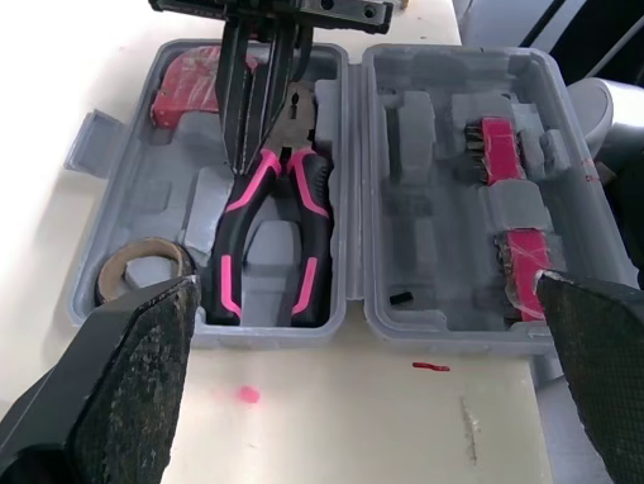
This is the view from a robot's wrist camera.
Find the distance between the point at x=623, y=312 and the camera. In millimetres, please.
73

Distance of the point at x=55, y=308 from the lens? In millimetres, please.
235

How far does the point at x=268, y=398 lie from the point of view of this shot? In millimetres, please.
211

Find the distance between the point at x=91, y=42 and the camera. In millimetres, please.
355

What's the depth of the point at x=468, y=221 in this frame? In millimetres, please.
244

Give me the range from the camera to the point at x=320, y=411. In millimetres, please.
208

depth of the point at x=447, y=80
In millimetres, please.
308

